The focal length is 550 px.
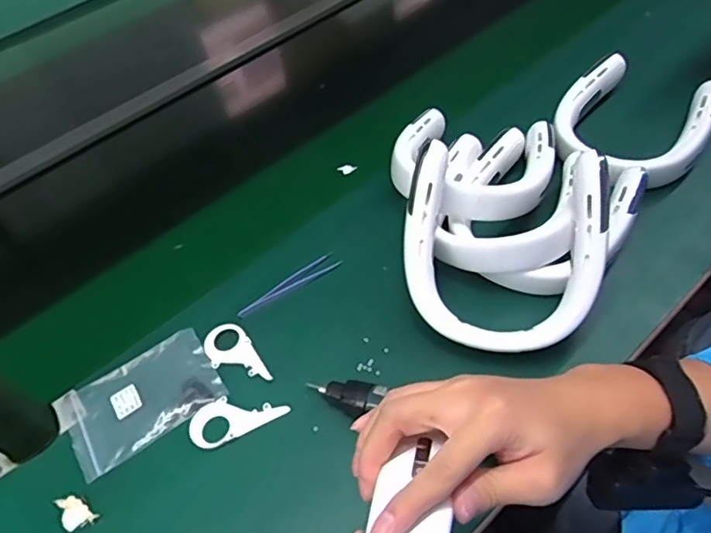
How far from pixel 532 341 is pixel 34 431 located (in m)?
0.484

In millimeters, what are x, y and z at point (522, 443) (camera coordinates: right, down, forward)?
(91, 97, 299)

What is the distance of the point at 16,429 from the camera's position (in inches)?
21.09

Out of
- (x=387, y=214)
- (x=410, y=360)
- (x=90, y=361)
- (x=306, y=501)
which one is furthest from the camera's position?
(x=90, y=361)

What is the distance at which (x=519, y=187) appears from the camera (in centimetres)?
60.7

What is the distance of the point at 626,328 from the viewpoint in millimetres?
567

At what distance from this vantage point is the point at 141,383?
59.7 cm

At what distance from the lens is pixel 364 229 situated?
2.231 ft

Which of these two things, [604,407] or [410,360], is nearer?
[604,407]

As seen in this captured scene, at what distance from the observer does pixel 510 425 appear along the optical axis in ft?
0.972

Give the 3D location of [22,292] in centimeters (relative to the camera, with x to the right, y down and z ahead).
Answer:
(-76.3, 5.9, 131.9)

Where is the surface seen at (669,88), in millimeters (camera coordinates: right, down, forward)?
(439, -249, 750)

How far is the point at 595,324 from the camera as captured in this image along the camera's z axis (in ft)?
1.845

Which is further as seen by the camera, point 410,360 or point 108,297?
point 108,297

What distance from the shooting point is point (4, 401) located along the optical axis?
512mm

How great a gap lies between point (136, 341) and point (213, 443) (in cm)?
29.3

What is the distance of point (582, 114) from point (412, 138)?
25.6 cm

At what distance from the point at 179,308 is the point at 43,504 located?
0.303 metres

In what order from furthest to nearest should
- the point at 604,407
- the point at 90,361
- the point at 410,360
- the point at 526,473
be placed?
the point at 90,361, the point at 410,360, the point at 604,407, the point at 526,473

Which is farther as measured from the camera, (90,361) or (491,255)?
(90,361)

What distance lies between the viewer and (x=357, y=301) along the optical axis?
63.1 centimetres

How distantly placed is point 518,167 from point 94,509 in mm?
605

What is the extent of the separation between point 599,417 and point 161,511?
1.301 feet
